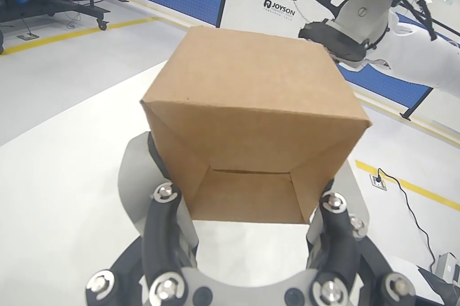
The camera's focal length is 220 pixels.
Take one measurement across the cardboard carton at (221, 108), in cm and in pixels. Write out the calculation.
True span ≈ 8.6 cm
Opposite edges: (161, 70), (330, 178)
Span in the image = √((330 − 161)² + (178 − 70)²) = 201 px
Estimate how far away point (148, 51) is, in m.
1.99
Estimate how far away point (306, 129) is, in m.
0.08
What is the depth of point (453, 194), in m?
1.83
